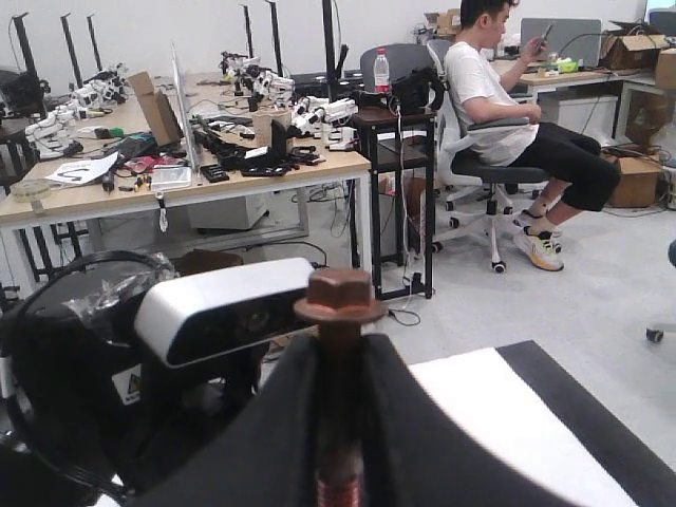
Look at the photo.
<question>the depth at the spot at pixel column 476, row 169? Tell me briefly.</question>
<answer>About 246.1 cm from the camera.</answer>
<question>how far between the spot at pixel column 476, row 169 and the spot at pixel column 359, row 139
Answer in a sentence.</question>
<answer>I get 72.2 cm.</answer>
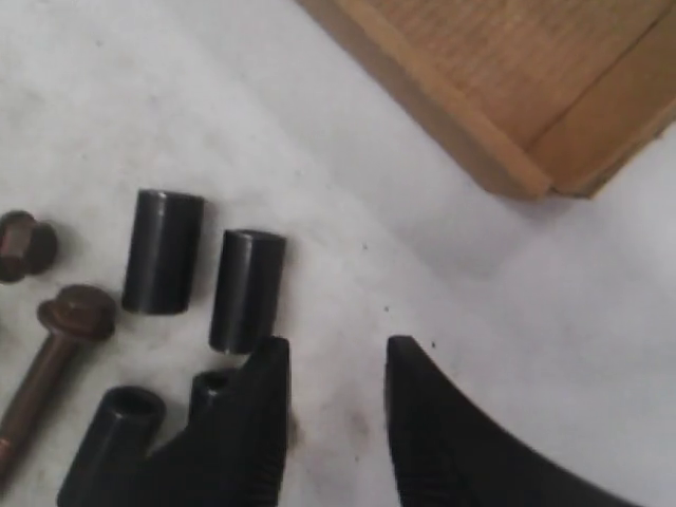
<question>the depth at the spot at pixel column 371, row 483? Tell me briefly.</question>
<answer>About 16.4 cm from the camera.</answer>
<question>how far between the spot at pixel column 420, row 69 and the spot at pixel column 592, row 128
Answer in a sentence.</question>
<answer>I get 5.4 cm.</answer>
